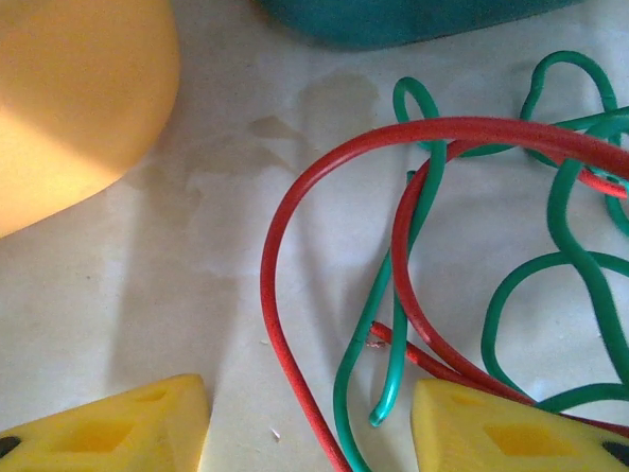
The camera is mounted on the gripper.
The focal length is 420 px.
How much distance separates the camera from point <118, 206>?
0.107 m
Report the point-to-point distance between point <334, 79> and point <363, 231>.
0.048 m
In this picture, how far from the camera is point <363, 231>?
0.110 m
